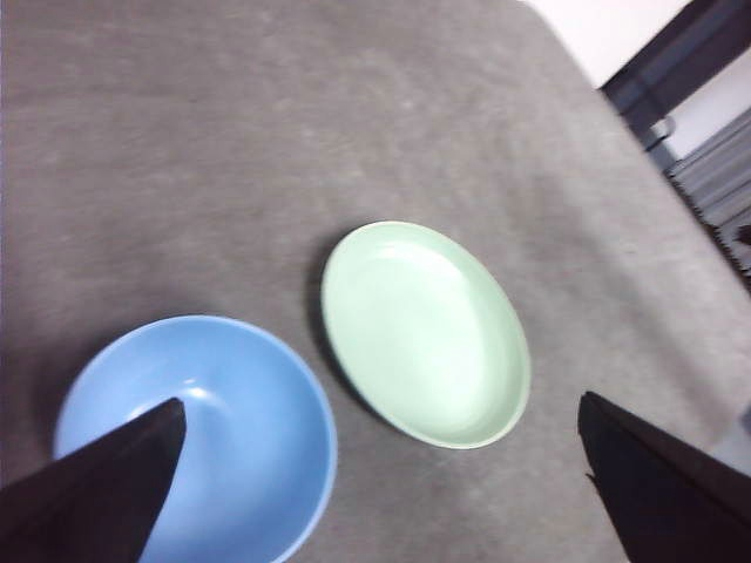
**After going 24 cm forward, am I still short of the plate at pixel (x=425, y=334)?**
yes

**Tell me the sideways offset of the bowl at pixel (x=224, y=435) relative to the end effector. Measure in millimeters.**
left 98

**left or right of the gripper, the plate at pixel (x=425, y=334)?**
right

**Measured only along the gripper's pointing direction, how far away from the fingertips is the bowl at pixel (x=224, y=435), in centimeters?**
16.6

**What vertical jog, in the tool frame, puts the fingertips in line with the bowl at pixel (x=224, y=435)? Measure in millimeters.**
down 129

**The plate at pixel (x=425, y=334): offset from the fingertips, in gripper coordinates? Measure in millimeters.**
right 34, then down 130, then forward 305

